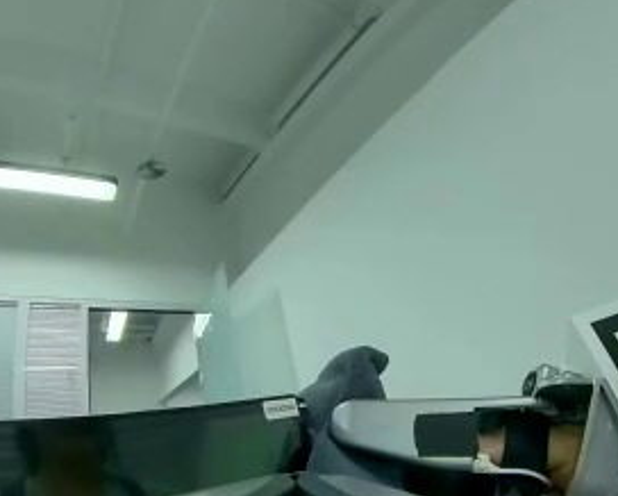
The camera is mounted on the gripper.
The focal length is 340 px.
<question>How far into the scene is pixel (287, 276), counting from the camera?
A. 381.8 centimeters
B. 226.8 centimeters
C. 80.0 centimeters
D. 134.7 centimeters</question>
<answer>B</answer>
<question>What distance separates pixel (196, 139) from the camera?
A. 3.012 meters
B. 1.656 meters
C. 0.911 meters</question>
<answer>A</answer>
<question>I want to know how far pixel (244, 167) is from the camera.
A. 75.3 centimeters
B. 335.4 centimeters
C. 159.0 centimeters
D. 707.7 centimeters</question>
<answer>B</answer>
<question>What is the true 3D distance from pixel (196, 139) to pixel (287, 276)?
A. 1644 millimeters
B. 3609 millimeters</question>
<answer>A</answer>
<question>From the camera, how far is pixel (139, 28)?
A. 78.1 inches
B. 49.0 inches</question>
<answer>A</answer>
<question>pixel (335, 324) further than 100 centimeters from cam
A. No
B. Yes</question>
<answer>B</answer>
